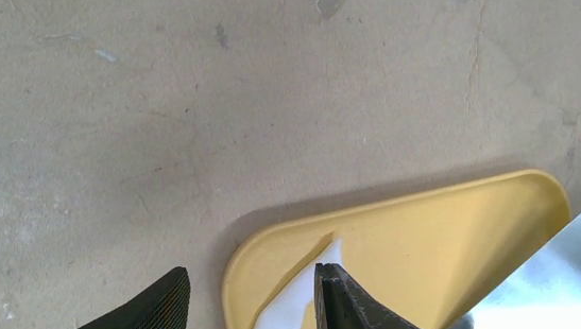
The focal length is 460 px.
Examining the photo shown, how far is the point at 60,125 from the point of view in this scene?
0.198 metres

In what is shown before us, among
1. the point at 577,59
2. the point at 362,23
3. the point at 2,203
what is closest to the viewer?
the point at 2,203

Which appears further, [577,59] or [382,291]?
[577,59]

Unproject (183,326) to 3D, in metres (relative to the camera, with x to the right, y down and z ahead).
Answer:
(-0.030, 0.046, 0.125)

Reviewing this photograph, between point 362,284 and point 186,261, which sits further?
point 362,284

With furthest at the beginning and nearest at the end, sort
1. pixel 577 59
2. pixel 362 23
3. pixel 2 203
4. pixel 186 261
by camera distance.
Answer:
pixel 577 59
pixel 362 23
pixel 186 261
pixel 2 203

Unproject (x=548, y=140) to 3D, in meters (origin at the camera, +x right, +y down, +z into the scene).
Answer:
(0.163, -0.015, 0.291)

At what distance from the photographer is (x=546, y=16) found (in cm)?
28.5

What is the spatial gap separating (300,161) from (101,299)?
116 millimetres

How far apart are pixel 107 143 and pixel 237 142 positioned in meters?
0.060

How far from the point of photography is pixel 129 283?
210 mm

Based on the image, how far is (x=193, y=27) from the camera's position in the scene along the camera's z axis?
215mm

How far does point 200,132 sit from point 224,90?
0.023 metres

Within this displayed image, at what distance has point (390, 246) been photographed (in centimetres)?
25.4

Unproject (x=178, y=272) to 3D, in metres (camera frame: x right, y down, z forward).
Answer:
(-0.034, 0.033, 0.136)

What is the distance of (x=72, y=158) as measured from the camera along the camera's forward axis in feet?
0.655

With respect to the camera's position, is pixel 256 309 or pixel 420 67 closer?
pixel 256 309

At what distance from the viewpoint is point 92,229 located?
0.667 ft

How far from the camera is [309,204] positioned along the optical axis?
0.782 ft

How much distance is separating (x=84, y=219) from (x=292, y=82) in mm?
118

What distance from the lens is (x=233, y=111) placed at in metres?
0.223

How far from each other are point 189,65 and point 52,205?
0.088 meters

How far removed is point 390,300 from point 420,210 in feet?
0.177
